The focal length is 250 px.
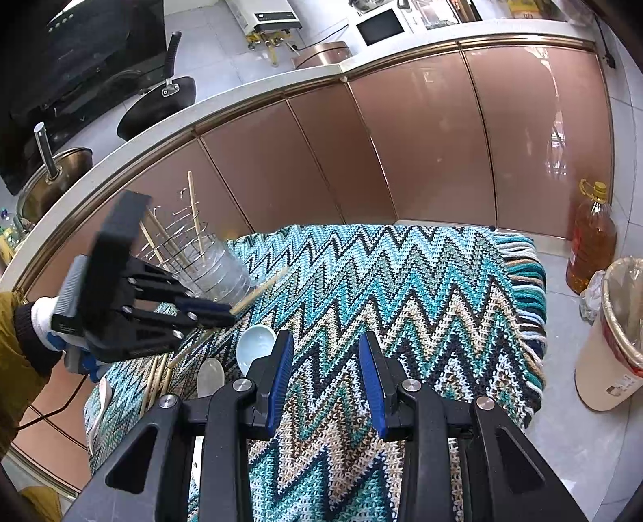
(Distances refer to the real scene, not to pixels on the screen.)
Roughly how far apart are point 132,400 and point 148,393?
0.05 metres

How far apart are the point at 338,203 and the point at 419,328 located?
0.69 meters

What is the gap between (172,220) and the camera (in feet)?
1.59

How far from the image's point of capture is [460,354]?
146 millimetres

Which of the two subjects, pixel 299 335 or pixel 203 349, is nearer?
pixel 299 335

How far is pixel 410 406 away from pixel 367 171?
93.0 cm

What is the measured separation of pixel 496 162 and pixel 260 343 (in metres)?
0.82

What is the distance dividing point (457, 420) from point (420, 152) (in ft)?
2.97

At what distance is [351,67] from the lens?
69.9 cm

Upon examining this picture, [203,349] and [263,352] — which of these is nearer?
[263,352]

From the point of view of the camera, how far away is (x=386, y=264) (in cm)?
26.6

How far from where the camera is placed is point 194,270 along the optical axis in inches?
10.28

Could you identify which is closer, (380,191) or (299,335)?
(299,335)

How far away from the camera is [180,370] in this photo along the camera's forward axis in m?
0.26

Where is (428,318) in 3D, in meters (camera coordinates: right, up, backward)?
(0.086, -0.046, -0.186)

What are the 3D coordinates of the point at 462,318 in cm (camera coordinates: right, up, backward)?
(10.9, -4.4, -16.9)

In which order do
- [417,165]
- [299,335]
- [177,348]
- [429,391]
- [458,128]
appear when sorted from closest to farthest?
[429,391], [177,348], [299,335], [458,128], [417,165]

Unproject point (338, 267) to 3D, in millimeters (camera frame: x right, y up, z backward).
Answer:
(20, -8, -301)

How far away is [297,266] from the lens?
1.125 feet

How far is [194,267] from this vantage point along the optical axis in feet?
0.85

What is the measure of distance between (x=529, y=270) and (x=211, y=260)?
32.9cm

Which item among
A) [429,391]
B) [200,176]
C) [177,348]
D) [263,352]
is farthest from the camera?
[200,176]

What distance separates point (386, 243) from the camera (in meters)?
0.29
